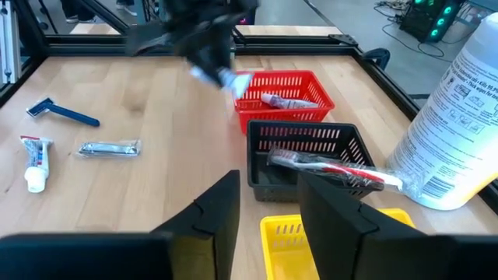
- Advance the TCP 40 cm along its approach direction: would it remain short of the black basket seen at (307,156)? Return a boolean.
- false
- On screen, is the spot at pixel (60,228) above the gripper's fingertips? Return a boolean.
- false
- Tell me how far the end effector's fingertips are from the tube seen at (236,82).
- 23.5 cm
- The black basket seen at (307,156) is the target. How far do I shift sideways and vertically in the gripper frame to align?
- right by 6.8 cm / down by 8.4 cm
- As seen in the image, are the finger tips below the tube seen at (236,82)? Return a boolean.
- true
